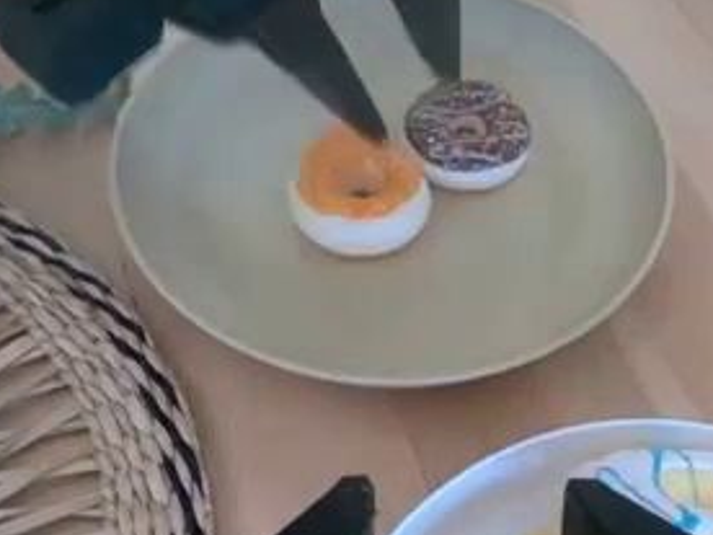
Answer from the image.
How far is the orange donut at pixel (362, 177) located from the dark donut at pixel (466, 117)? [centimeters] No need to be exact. Best guess: 5 centimeters.
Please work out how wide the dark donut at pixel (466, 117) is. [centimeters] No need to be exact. The dark donut at pixel (466, 117): about 5 centimeters.
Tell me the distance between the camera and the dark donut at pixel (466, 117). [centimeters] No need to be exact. About 31 centimeters.
